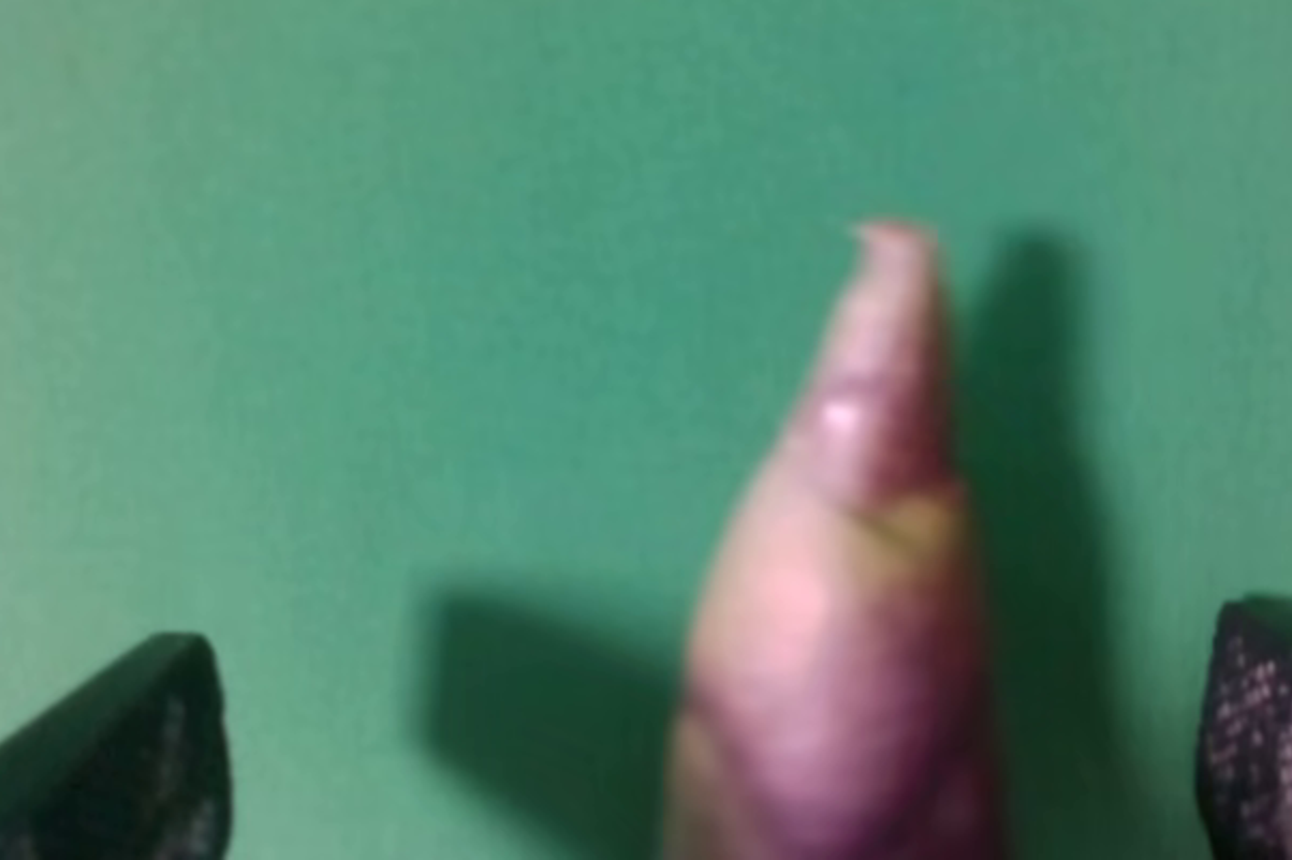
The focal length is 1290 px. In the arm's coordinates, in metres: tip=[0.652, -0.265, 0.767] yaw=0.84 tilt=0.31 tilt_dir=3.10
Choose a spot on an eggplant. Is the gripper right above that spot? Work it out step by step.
Eggplant: at (846, 603)
Going straight down, the gripper lands at: (717, 669)
Error right in the image ≈ 0.013 m
Error up in the image ≈ 0.011 m
Image right, in the arm's axes = (cos(yaw), sin(yaw)) = (cos(0.84), sin(0.84)) = (0.667, 0.745)
Image up, in the arm's axes = (-sin(yaw), cos(yaw)) = (-0.745, 0.667)
Move = error right * image right + error up * image up = 0.013 * (0.667, 0.745) + 0.011 * (-0.745, 0.667) = (0.000, 0.017) m
New position = tip + move = (0.652, -0.265) + (0.000, 0.017) = (0.652, -0.248) m
Distance to move = sqrt(0.000^2 + 0.017^2) = 0.017 m
Lined up (within 0.02 m)? 0.017 < 0.02, so yes
